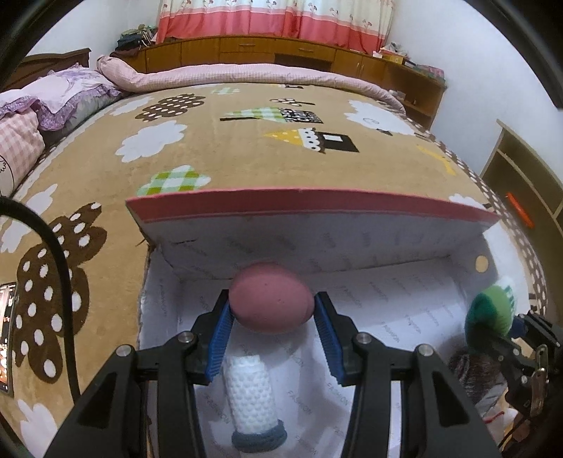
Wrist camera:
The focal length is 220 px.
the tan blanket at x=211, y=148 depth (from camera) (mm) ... 325
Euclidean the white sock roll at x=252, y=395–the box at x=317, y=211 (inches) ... 3.8
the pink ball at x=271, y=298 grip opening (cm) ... 4.4
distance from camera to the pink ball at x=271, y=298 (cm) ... 9.8
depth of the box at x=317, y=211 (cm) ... 9.6
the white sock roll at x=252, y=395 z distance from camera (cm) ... 9.0
